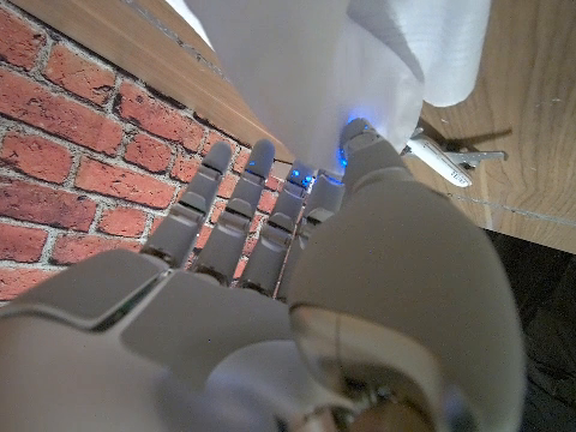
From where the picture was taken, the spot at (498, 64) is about 15.4 cm away.
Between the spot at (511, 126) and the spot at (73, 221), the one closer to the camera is the spot at (511, 126).
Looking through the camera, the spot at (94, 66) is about 42.9 cm away.
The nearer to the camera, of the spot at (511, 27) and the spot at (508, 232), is the spot at (511, 27).
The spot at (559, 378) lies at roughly 91.7 cm from the camera.
